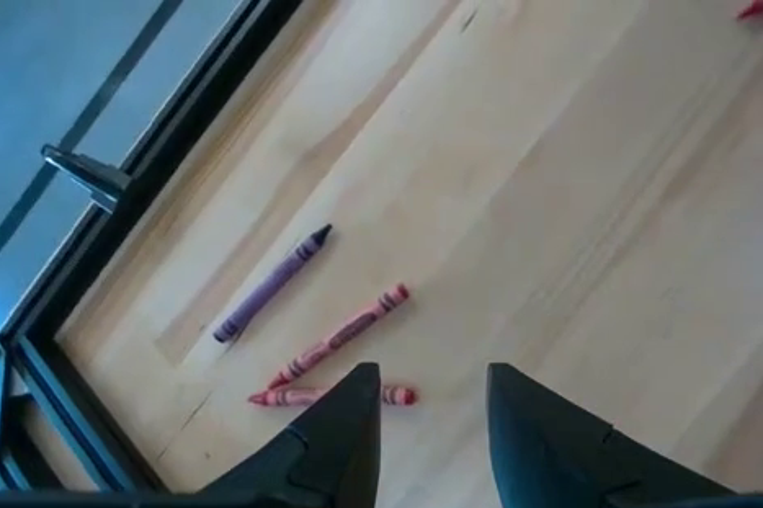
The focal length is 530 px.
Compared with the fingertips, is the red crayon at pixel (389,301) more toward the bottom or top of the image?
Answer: top
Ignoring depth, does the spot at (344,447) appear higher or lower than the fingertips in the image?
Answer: lower
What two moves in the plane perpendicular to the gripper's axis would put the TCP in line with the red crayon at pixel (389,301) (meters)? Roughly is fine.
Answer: left by 0.01, down by 0.04
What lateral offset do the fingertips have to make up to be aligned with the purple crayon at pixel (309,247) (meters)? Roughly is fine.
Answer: left by 0.06
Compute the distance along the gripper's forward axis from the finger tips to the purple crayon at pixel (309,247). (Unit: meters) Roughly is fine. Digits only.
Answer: 0.19
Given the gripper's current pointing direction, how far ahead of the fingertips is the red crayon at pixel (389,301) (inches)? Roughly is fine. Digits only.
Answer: 6
